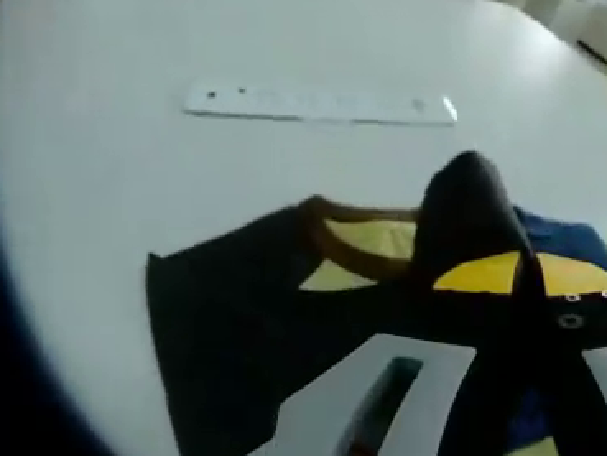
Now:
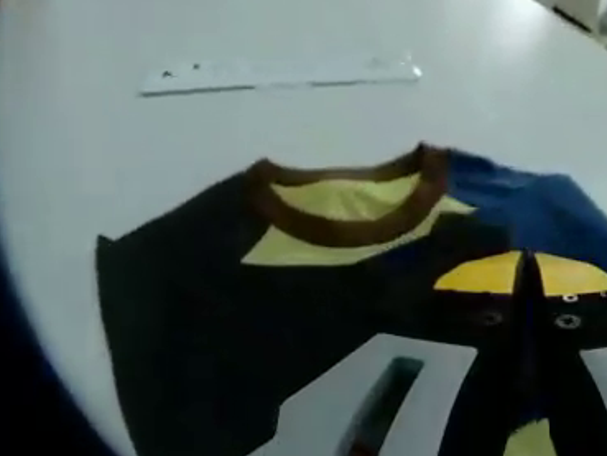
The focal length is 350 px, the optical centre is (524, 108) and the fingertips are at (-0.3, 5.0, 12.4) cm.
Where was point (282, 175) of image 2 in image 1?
[335, 212]
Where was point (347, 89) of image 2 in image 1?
[388, 129]
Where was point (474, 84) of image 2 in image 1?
[496, 110]
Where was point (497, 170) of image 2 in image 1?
[527, 218]
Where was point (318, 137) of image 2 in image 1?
[359, 174]
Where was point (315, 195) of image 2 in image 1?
[366, 232]
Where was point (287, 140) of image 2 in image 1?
[335, 177]
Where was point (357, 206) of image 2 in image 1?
[404, 245]
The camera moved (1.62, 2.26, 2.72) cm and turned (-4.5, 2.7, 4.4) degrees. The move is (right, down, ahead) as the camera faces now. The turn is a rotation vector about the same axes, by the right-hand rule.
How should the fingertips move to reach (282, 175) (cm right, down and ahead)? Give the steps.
In image 1: (335, 212)
Lens distortion: too large to triangulate
Estimated depth ≈ 17.8 cm
Right of the camera ≈ -15.2 cm
Down from the camera ≈ 4.2 cm
From the fingertips = (right, down, depth) − fingertips = (-15.2, 4.2, 17.8) − (-0.3, 5.0, 12.4) = (-14.9, -0.8, 5.4) cm
Is that point where the fingertips would close? no
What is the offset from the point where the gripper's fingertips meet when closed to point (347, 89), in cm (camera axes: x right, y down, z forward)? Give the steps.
In image 1: (388, 129)
Lens distortion: too large to triangulate
Estimated depth ≈ 28.6 cm
Right of the camera ≈ -15.9 cm
Down from the camera ≈ -1.7 cm
From the fingertips = (right, down, depth) − fingertips = (-15.9, -1.7, 28.6) − (-0.3, 5.0, 12.4) = (-15.6, -6.7, 16.2) cm
Is that point where the fingertips would close? no
